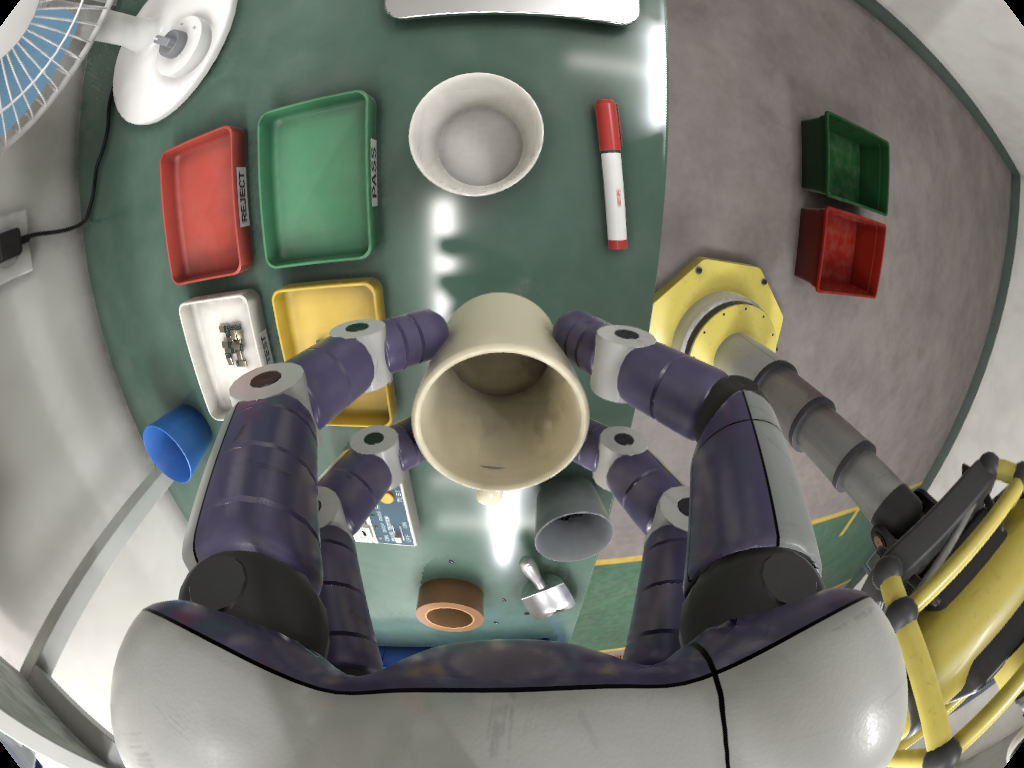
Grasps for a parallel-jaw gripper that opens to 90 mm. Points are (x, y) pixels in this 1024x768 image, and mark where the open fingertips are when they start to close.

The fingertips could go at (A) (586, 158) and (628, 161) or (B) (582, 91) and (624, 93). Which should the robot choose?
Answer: A

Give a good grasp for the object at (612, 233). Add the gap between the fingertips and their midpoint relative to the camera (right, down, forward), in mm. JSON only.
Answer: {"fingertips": [[589, 174], [630, 173]], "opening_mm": 38, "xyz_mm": [86, -183, 285]}

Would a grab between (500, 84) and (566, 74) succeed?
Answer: No

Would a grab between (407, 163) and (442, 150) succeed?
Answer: Yes

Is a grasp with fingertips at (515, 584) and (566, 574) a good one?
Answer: Yes

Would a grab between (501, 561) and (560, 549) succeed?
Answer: No

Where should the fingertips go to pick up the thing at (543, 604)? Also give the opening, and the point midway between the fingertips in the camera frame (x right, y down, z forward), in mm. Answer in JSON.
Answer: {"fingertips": [[518, 593], [569, 579]], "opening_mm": 88, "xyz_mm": [51, 328, 547]}

